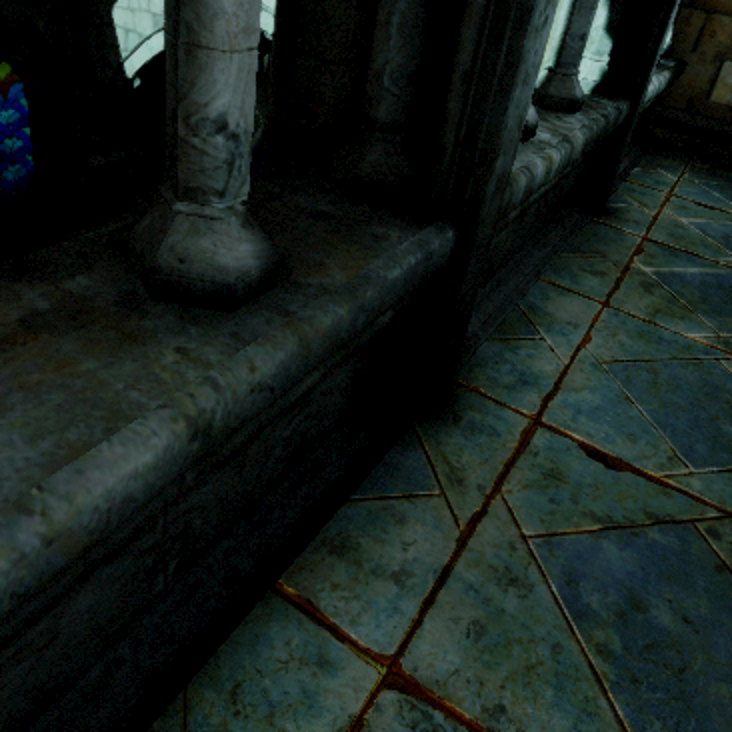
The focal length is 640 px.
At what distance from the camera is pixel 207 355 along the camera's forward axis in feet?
4.74

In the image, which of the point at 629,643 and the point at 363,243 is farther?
the point at 629,643

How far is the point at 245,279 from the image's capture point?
1558mm

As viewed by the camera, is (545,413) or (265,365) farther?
(545,413)

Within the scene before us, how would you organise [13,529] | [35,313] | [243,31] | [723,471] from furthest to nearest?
[723,471] → [35,313] → [243,31] → [13,529]

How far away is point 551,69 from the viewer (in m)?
3.82

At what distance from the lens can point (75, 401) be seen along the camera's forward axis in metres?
1.27

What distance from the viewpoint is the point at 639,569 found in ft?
7.93

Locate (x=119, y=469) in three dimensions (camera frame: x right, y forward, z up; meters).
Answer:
(-0.44, 1.19, -0.17)

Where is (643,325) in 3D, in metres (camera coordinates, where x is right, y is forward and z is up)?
(1.66, 3.83, 0.27)

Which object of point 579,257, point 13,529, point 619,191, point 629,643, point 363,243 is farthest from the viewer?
point 619,191

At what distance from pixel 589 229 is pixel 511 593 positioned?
3471 millimetres

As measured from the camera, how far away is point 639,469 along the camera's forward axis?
2.83 m

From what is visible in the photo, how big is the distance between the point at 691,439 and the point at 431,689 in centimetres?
180

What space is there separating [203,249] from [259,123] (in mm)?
15737

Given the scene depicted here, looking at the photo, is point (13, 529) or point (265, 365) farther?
point (265, 365)

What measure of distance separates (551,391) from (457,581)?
1244 millimetres

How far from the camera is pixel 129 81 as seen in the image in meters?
12.1

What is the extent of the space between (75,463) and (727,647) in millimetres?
2121

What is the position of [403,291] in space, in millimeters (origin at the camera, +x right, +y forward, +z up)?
(118, 2032, 253)

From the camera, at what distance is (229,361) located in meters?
1.44

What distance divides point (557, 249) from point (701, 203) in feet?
7.86

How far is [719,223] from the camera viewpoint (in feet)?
18.0
